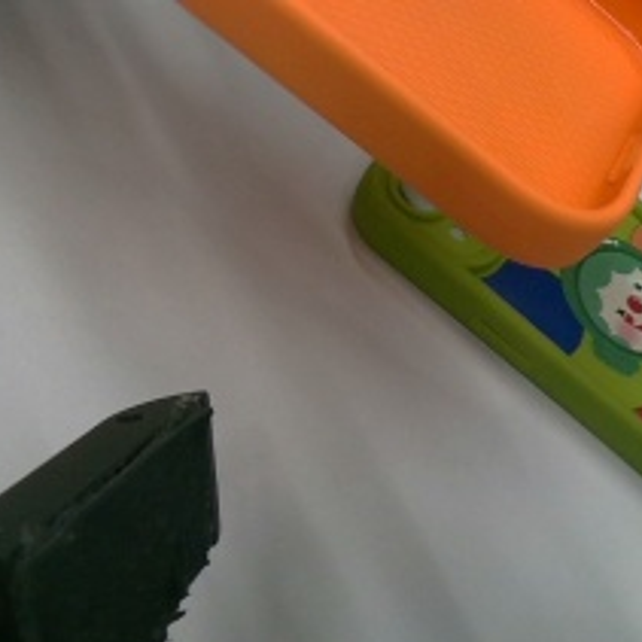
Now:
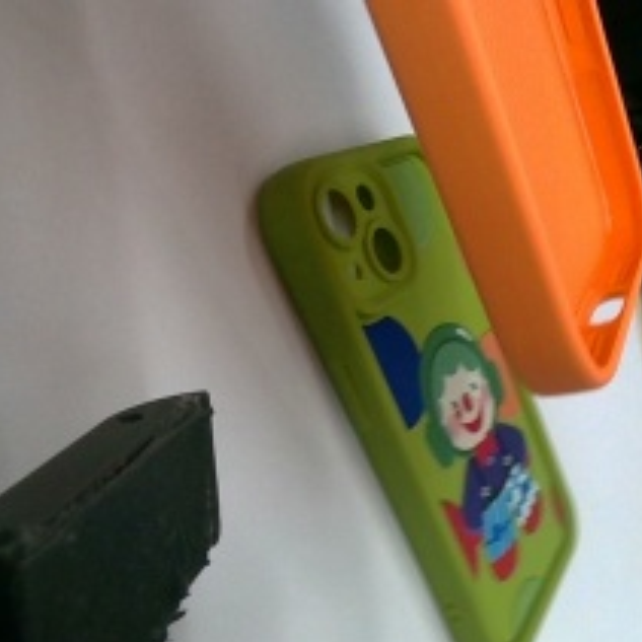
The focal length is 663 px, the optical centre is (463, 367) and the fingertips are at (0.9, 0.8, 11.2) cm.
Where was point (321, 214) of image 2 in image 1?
[400, 202]
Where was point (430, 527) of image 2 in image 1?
[634, 438]
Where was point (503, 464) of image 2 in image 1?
out of view
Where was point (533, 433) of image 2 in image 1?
out of view
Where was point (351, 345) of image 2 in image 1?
[475, 299]
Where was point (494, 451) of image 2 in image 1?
out of view
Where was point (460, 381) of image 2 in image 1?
[620, 287]
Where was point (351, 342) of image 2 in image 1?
[474, 296]
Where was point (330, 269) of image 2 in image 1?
[425, 241]
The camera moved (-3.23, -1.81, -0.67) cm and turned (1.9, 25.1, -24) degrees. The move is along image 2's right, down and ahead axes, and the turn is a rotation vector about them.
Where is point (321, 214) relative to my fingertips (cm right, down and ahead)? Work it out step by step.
In image 1: (400, 202)
Lens distortion: small
With the camera's turn undone = (400, 202) rotated by (-1.9, -25.1, 24) degrees = (167, 128)
Parallax in x = 167 - 321 = -154 px
Pixels from centre = 167 - 463 = -296 px
Depth = (focal length · move right - pixels from centre · move ahead) / parallax = (663 · (-3.23) - (-296) · (-0.67)) / (-154) = (-2141.49 - 198.32) / (-154) = -2339.81 / (-154) = 15.2 cm
Right of the camera = (x - centre x) · depth / focal length = (321 - 463) · 15.2 / 663 = -3.3 cm
Down from the camera = (y - centre y) · depth / focal length = (214 - 367) · 15.2 / 663 = -3.5 cm
From the fingertips = (right, down, depth) - fingertips = (-3.3, -3.5, 15.2) - (0.9, 0.8, 11.2) = (-4.2, -4.3, 4.0) cm
Between the fingers? no
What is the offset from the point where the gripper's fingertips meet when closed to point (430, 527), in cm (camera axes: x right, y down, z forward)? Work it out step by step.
In image 1: (634, 438)
Lens distortion: small
With the camera's turn undone = (634, 438) rotated by (-1.9, -25.1, 24) degrees = (298, 462)
Parallax in x = 298 - 430 = -132 px
Pixels from centre = 298 - 463 = -165 px
Depth = (focal length · move right - pixels from centre · move ahead) / parallax = (663 · (-3.23) - (-165) · (-0.67)) / (-132) = (-2141.49 - 110.55) / (-132) = -2252.04 / (-132) = 17.1 cm
Right of the camera = (x - centre x) · depth / focal length = (430 - 463) · 17.1 / 663 = -0.9 cm
Down from the camera = (y - centre y) · depth / focal length = (527 - 367) · 17.1 / 663 = 4.1 cm
From the fingertips = (right, down, depth) - fingertips = (-0.9, 4.1, 17.1) - (0.9, 0.8, 11.2) = (-1.8, 3.3, 5.9) cm
Between the fingers? no
